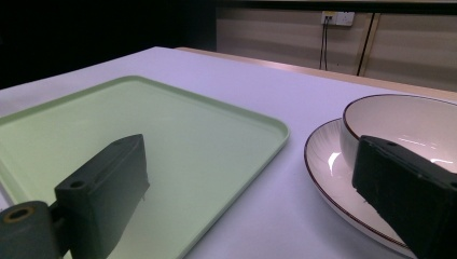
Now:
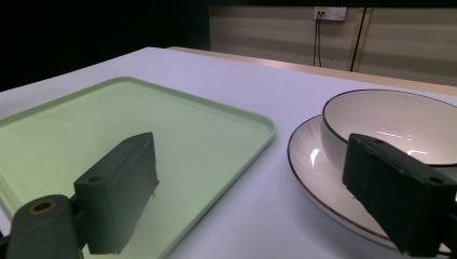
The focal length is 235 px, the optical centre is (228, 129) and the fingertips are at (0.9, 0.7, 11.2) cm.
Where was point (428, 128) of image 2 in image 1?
[455, 137]
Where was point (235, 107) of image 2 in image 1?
[247, 109]
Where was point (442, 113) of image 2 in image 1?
out of view
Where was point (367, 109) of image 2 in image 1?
[388, 114]
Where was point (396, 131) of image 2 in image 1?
[419, 138]
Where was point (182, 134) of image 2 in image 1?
[191, 135]
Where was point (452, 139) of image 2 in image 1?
out of view
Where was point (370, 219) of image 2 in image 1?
[385, 225]
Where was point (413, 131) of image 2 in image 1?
[438, 138]
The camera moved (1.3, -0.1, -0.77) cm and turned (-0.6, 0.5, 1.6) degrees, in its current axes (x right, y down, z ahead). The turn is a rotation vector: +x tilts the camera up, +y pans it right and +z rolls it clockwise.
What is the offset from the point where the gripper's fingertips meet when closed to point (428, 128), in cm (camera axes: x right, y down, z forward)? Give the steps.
In image 1: (455, 137)
Lens distortion: small
Without the rotation = (455, 137) rotated by (0.6, -0.5, -1.6) degrees = (451, 128)
Parallax in x = 451 - 428 = 23 px
Pixels from centre = 451 - 228 = 223 px
Depth = (focal length * move right - pixels from centre * move ahead) / parallax = (235 * 1.3 - 223 * (-0.77)) / 23 = (305.5 - (-171.71)) / 23 = 477.21 / 23 = 20.7 cm
Right of the camera ~ 17.8 cm
Down from the camera ~ 0.0 cm
Offset = (right, down, depth) - fingertips = (17.8, 0.0, 20.7) - (0.9, 0.7, 11.2) = (16.9, -0.7, 9.5) cm
Between the fingers? no
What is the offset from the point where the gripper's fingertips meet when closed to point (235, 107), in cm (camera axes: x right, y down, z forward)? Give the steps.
In image 1: (247, 109)
Lens distortion: small
Without the rotation = (247, 109) rotated by (0.6, -0.5, -1.6) degrees = (244, 106)
Parallax in x = 244 - 235 = 9 px, too small to triangulate
Depth ~ 35.1 cm
Right of the camera = (x - centre x) * depth / focal length = (235 - 228) * 35.1 / 235 = 1.0 cm
Down from the camera = (y - centre y) * depth / focal length = (107 - 129) * 35.1 / 235 = -3.3 cm
Offset = (right, down, depth) - fingertips = (1.0, -3.3, 35.1) - (0.9, 0.7, 11.2) = (0.1, -4.0, 23.9) cm
Between the fingers? no
